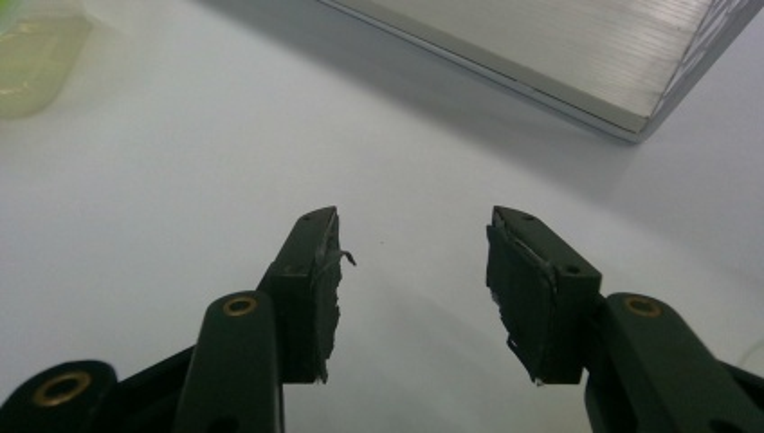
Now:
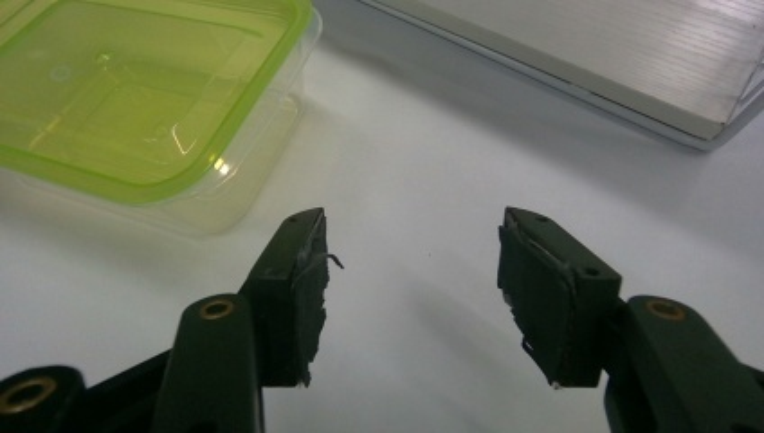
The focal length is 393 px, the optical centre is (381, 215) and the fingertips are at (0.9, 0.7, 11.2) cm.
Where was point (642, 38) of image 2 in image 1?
[580, 39]
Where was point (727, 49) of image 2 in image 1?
[654, 49]
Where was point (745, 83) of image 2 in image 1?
[668, 81]
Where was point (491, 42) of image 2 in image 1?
[442, 41]
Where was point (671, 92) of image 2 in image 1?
[603, 89]
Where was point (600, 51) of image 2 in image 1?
[543, 50]
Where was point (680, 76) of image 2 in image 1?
[612, 74]
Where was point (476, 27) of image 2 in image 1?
[428, 27]
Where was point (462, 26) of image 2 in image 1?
[414, 25]
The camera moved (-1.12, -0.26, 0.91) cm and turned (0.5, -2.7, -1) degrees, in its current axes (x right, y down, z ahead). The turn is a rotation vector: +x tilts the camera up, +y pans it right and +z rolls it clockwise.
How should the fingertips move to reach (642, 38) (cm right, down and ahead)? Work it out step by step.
Match in image 1: (580, 39)
Lens distortion: small
Corrected for the turn = (580, 39) rotated by (-0.5, 2.7, 1) degrees = (606, 42)
Parallax in x = 606 - 642 = -36 px
Pixels from centre = 606 - 381 = 225 px
Depth = (focal length * move right - pixels from centre * move ahead) / parallax = (393 * (-1.12) - 225 * 0.91) / (-36) = (-440.16 - 204.75) / (-36) = -644.91 / (-36) = 17.9 cm
Right of the camera ≈ 12.0 cm
Down from the camera ≈ -8.2 cm
From the fingertips = (right, down, depth) - fingertips = (12.0, -8.2, 17.9) - (0.9, 0.7, 11.2) = (11.1, -8.9, 6.7) cm
If I closed now, would that point be between the fingertips? no
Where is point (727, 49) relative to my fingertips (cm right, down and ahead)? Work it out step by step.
Match in image 1: (654, 49)
Lens distortion: small
Corrected for the turn = (654, 49) rotated by (-0.5, 2.7, 1) degrees = (684, 52)
Parallax in x = 684 - 727 = -43 px
Pixels from centre = 684 - 381 = 303 px
Depth = (focal length * move right - pixels from centre * move ahead) / parallax = (393 * (-1.12) - 303 * 0.91) / (-43) = (-440.16 - 275.73) / (-43) = -715.89 / (-43) = 16.6 cm
Right of the camera = (x - centre x) * depth / focal length = (727 - 381) * 16.6 / 393 = 14.6 cm
Down from the camera = (y - centre y) * depth / focal length = (49 - 215) * 16.6 / 393 = -7.0 cm
From the fingertips = (right, down, depth) - fingertips = (14.6, -7.0, 16.6) - (0.9, 0.7, 11.2) = (13.7, -7.7, 5.4) cm
If I closed now, would that point be between the fingertips? no
